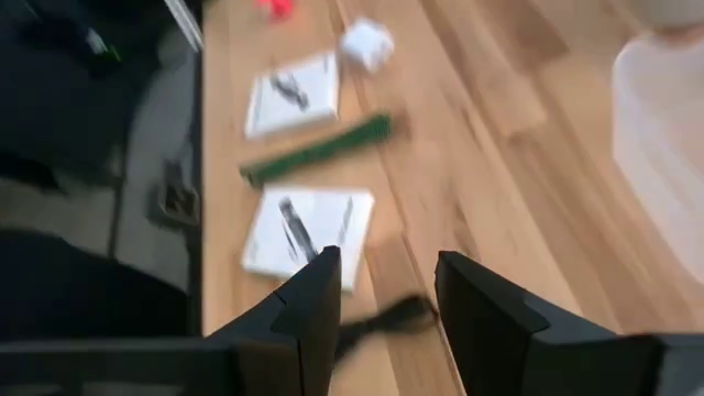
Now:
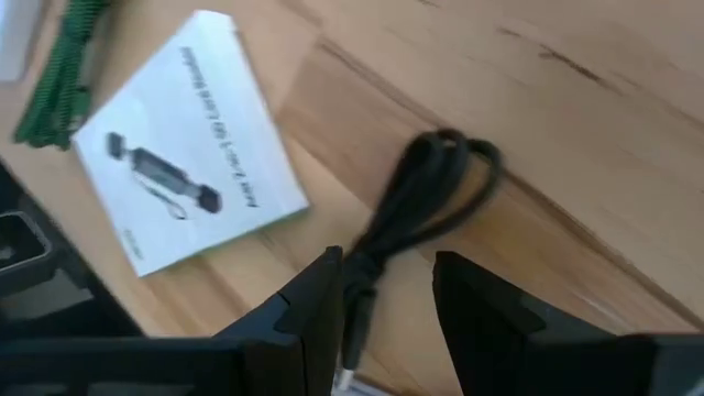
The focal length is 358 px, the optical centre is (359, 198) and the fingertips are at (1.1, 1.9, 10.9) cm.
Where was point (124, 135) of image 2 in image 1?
[294, 207]
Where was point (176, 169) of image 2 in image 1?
[308, 237]
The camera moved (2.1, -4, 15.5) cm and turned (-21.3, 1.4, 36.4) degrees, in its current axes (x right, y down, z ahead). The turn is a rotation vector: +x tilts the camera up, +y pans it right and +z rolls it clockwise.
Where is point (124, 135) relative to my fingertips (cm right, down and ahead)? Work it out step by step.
Same point in image 1: (294, 207)
Lens distortion: small
With the camera's turn undone = (294, 207) rotated by (21.3, -1.4, -36.4) degrees = (259, 121)
Shift in x = 259 − 124 = 135 px
Pixels from centre = 259 − 359 = -100 px
Depth = (focal length × move right − pixels from centre × move ahead) / shift = (358 × 2.1 − (-100) × 15.5) / 135 = (751.8 − (-1550)) / 135 = 2301.8 / 135 = 17.1 cm
Right of the camera = (x − centre x) × depth / focal length = (124 − 359) × 17.1 / 358 = -11.2 cm
Down from the camera = (y − centre y) × depth / focal length = (135 − 198) × 17.1 / 358 = -3.0 cm
From the fingertips = (right, down, depth) − fingertips = (-11.2, -3.0, 17.1) − (1.1, 1.9, 10.9) = (-12.3, -4.9, 6.2) cm
Between the fingers? no
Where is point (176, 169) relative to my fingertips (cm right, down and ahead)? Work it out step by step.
Same point in image 1: (308, 237)
Lens distortion: small
With the camera's turn undone = (308, 237) rotated by (21.3, -1.4, -36.4) degrees = (291, 137)
Shift in x = 291 − 176 = 115 px
Pixels from centre = 291 − 359 = -68 px
Depth = (focal length × move right − pixels from centre × move ahead) / shift = (358 × 2.1 − (-68) × 15.5) / 115 = (751.8 − (-1054)) / 115 = 1805.8 / 115 = 15.7 cm
Right of the camera = (x − centre x) × depth / focal length = (176 − 359) × 15.7 / 358 = -8.0 cm
Down from the camera = (y − centre y) × depth / focal length = (169 − 198) × 15.7 / 358 = -1.3 cm
From the fingertips = (right, down, depth) − fingertips = (-8.0, -1.3, 15.7) − (1.1, 1.9, 10.9) = (-9.1, -3.2, 4.8) cm
Between the fingers? no
